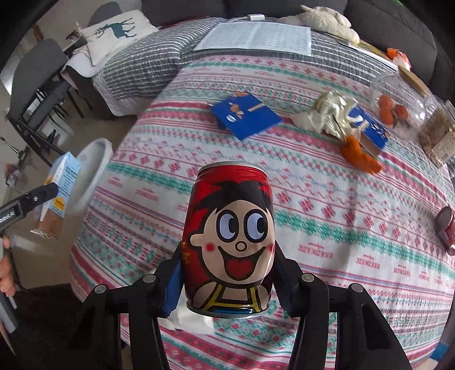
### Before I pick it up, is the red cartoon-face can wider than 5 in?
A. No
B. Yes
A.

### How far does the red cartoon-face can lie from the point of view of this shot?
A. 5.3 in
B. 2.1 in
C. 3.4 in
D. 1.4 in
C.

